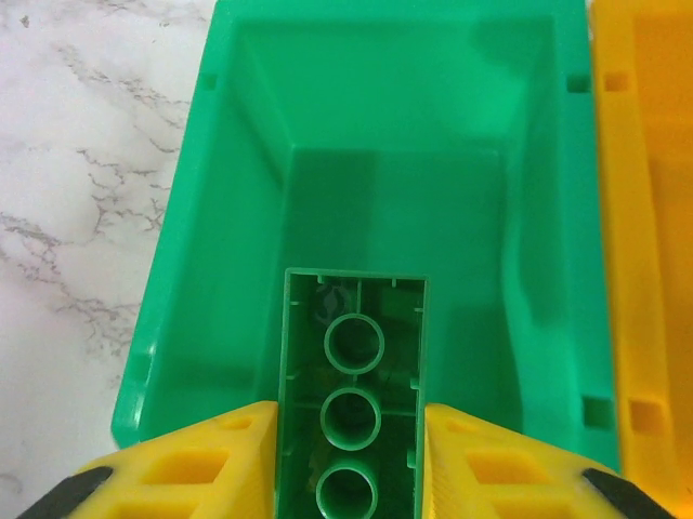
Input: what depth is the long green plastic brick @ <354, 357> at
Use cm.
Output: 9.7 centimetres
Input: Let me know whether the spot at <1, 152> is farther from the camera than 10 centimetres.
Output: Yes
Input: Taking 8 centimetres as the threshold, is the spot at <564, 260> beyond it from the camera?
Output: Yes
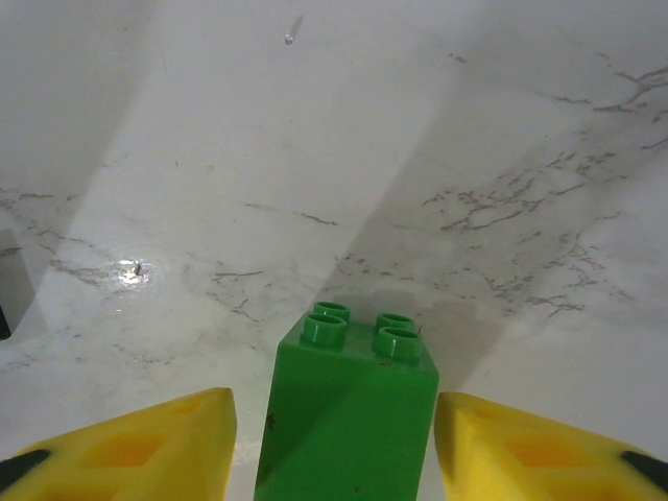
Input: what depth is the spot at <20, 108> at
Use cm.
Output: 11.5 centimetres
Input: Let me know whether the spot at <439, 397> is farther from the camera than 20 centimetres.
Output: No
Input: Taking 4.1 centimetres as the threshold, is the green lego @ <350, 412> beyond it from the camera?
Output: Yes
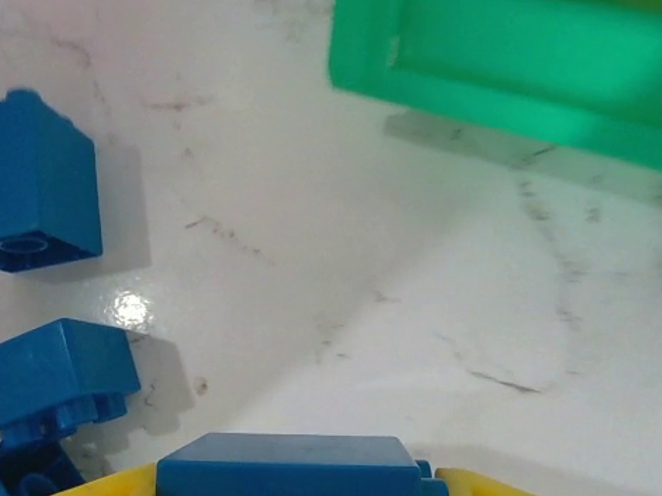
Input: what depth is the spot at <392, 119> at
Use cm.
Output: 16.4 centimetres
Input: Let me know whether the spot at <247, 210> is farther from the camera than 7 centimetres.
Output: Yes
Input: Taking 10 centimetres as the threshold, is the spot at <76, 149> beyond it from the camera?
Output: Yes
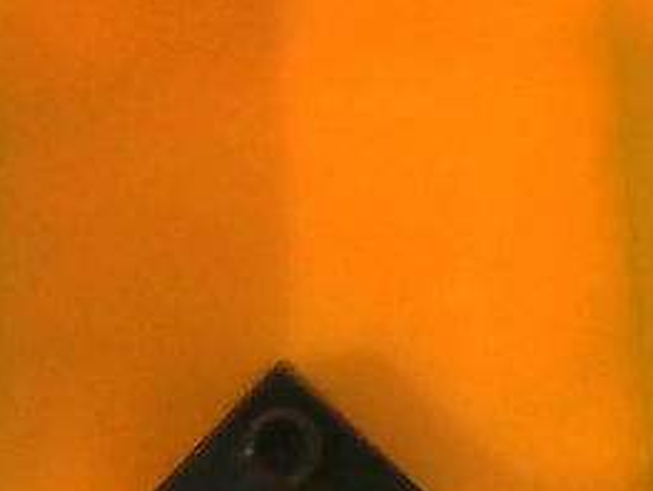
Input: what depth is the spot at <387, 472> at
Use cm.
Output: 12.7 centimetres
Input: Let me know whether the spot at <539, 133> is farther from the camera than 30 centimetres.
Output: No
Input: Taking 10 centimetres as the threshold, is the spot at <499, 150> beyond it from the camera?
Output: Yes
